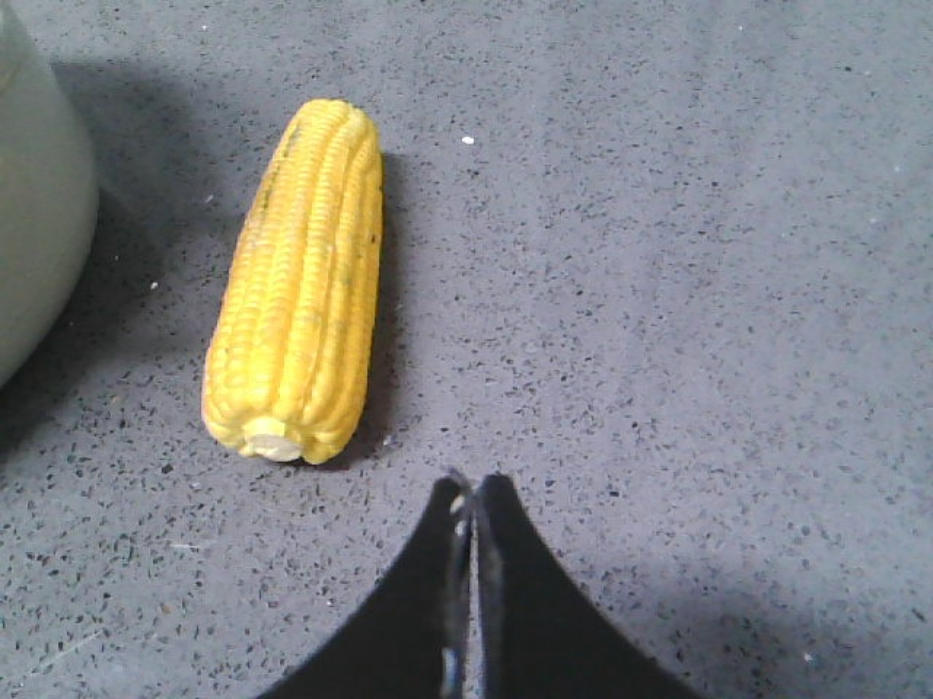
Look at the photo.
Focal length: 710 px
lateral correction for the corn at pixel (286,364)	left
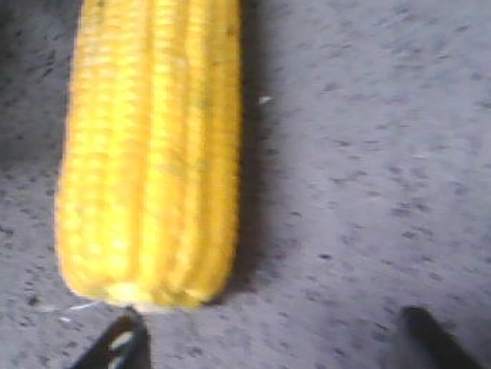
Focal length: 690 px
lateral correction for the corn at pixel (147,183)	left
